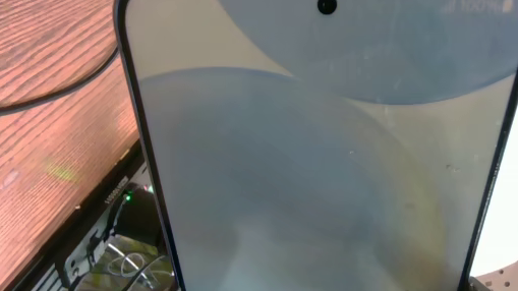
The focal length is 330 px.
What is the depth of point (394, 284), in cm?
8.5
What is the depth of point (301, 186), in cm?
7.4
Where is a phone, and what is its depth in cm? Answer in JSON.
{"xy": [324, 101], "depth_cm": 6.7}
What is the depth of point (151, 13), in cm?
6.1
